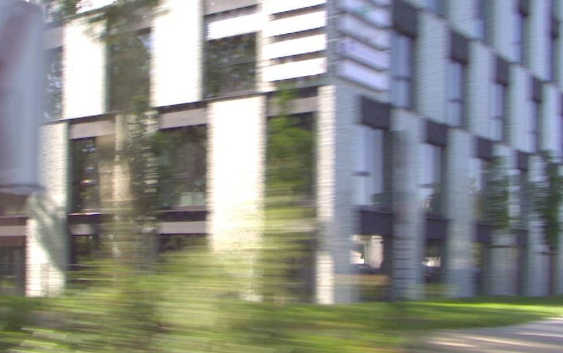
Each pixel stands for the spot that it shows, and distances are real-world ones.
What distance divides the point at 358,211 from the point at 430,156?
553 cm

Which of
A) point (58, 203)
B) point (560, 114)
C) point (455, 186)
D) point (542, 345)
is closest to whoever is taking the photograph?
point (542, 345)

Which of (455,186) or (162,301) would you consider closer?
(162,301)

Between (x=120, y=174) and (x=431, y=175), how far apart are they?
18279mm

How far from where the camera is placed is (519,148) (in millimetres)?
27894

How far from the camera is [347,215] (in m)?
17.7

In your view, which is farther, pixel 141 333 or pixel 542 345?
pixel 542 345

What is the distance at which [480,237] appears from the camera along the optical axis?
80.6ft

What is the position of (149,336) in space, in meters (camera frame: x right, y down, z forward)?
(-1.18, 1.36, 4.78)

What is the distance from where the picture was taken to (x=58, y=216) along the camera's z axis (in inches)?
816

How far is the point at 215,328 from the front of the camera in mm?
4079

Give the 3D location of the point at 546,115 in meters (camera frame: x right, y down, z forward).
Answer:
(13.16, -2.75, 30.77)

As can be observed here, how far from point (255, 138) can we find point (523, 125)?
15779 millimetres

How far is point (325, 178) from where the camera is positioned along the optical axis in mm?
17258

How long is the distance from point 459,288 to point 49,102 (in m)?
20.8

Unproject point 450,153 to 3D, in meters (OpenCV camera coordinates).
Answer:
(6.49, -0.77, 23.18)

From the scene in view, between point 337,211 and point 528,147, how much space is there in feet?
50.0

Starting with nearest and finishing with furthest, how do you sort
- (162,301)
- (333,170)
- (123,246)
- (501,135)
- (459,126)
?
(162,301) → (123,246) → (333,170) → (459,126) → (501,135)

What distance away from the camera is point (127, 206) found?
566 cm

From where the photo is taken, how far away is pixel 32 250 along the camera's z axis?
2094cm

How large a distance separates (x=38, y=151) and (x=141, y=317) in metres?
1.80

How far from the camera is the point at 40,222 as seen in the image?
2099cm

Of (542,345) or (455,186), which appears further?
(455,186)
